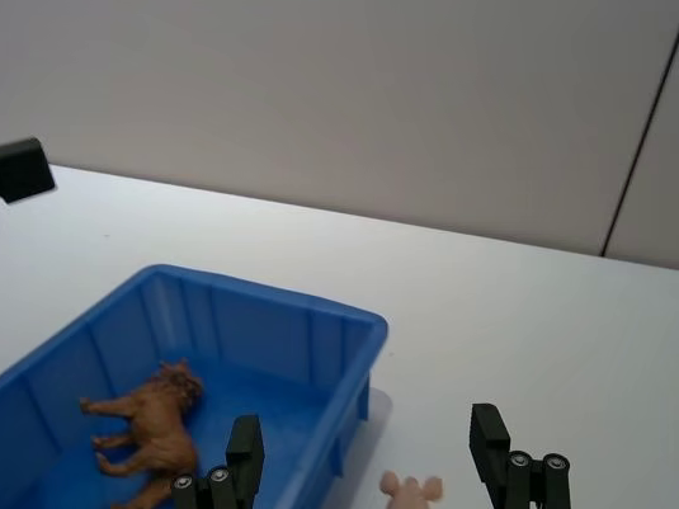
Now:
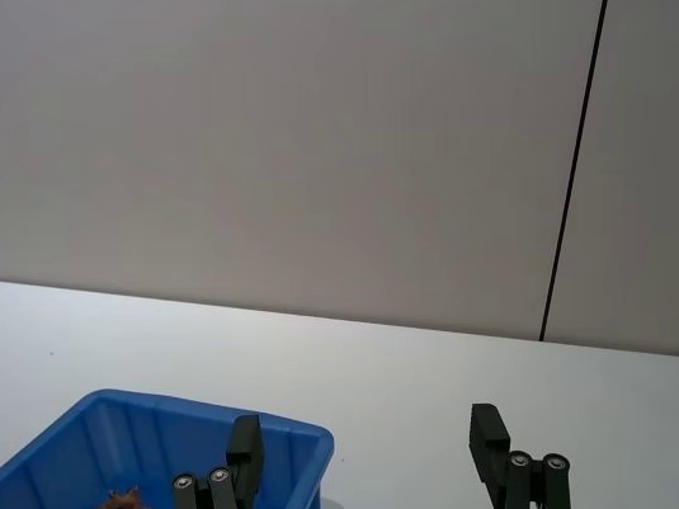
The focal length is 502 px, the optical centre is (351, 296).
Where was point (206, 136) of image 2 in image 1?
[264, 11]
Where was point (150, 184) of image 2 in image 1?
[204, 65]
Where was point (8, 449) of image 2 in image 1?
[69, 319]
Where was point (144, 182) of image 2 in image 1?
[197, 62]
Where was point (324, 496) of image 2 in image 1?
[373, 386]
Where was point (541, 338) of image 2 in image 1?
[602, 253]
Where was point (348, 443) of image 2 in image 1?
[396, 339]
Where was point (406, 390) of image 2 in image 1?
[458, 293]
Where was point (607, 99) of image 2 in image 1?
out of view
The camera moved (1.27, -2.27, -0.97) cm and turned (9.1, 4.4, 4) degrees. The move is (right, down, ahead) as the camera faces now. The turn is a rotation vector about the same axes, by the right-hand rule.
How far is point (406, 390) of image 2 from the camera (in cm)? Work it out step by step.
Same point in image 1: (458, 293)
Lens distortion: small
With the camera's turn undone = (458, 293) rotated by (-9.1, -4.4, -4) degrees = (421, 367)
Shift in y = 367 − 390 = -23 px
Pixels from centre = 367 − 296 = 71 px
Depth = (focal length × move down − pixels from centre × move ahead) / shift = (502 × (-2.27) − 71 × (-0.97)) / (-23) = (-1139.54 − (-68.87)) / (-23) = -1070.67 / (-23) = 46.6 cm
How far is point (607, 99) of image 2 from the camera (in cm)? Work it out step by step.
Same point in image 1: out of view, so can't triangulate
Depth ≈ 43.2 cm
